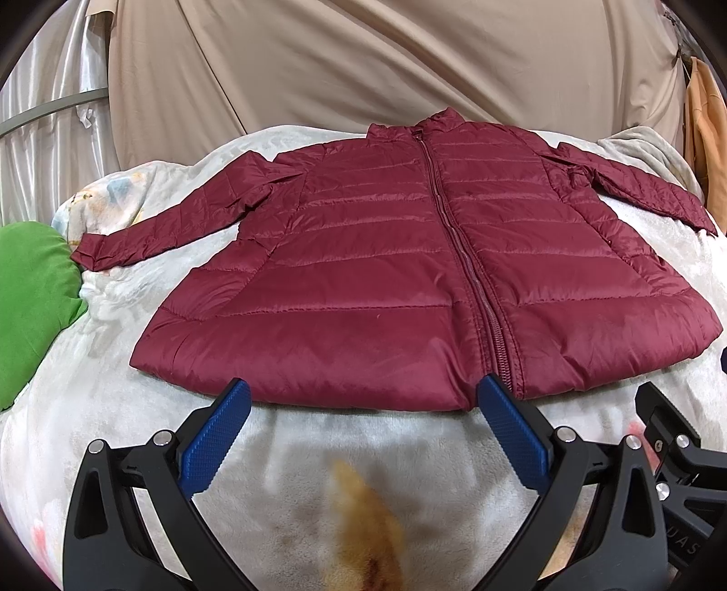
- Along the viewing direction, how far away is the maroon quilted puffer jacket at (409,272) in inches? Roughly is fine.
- approx. 8 inches
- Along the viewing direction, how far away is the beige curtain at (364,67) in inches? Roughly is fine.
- approx. 18 inches
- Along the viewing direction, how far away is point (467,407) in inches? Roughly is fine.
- approx. 5 inches
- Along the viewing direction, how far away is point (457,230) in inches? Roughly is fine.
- approx. 10 inches
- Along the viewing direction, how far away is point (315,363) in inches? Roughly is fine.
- approx. 6 inches
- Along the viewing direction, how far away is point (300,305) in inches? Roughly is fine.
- approx. 7 inches
